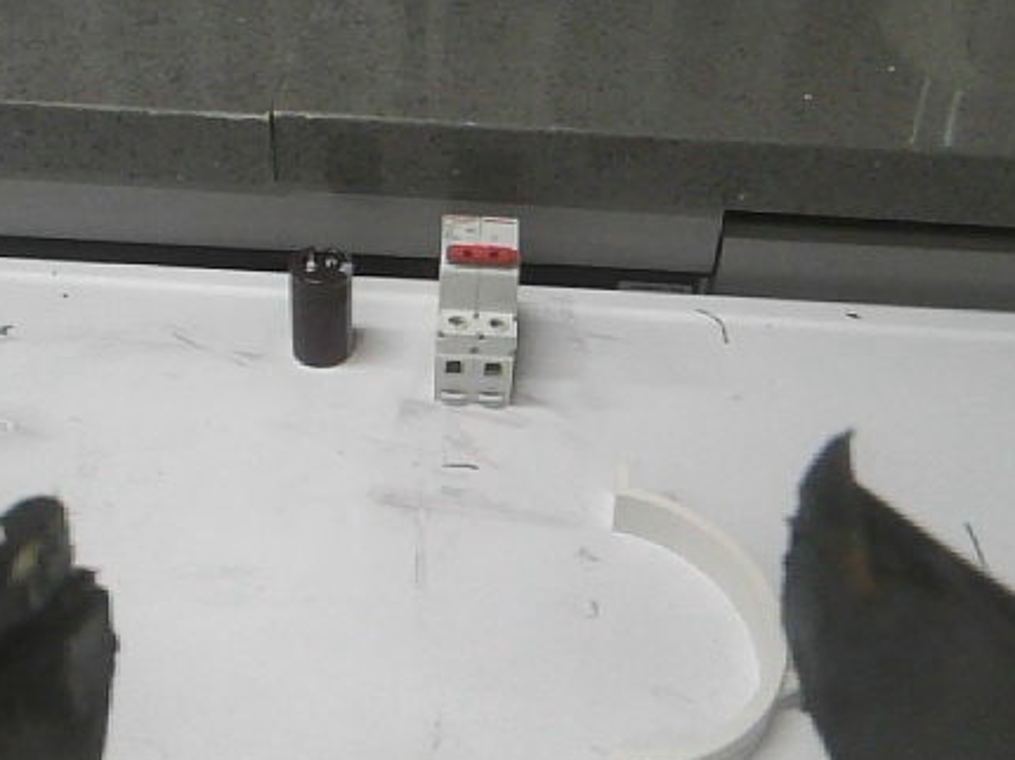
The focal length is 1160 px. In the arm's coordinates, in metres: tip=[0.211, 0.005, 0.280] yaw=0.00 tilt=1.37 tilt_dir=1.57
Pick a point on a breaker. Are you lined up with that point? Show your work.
Breaker: at (473, 345)
Where the gripper would land if lowered vertically: below the image
Offset right in the image: about 0.022 m
Offset up in the image: about 0.331 m
Image right, in the arm's axes = (cos(yaw), sin(yaw)) = (cos(0.00), sin(0.00)) = (1.000, 0.000)
Image up, in the arm's axes = (-sin(yaw), cos(yaw)) = (0.000, 1.000)
Move = offset right * image right + offset up * image up = 0.022 * (1.000, 0.000) + 0.331 * (0.000, 1.000) = (0.022, 0.331) m
Goal = tip + move = (0.211, 0.005) + (0.022, 0.331) = (0.233, 0.336) m
Distance to move = sqrt(0.022^2 + 0.331^2) = 0.332 m
Lined up (within 0.02 m)? 0.332 >= 0.02, so no
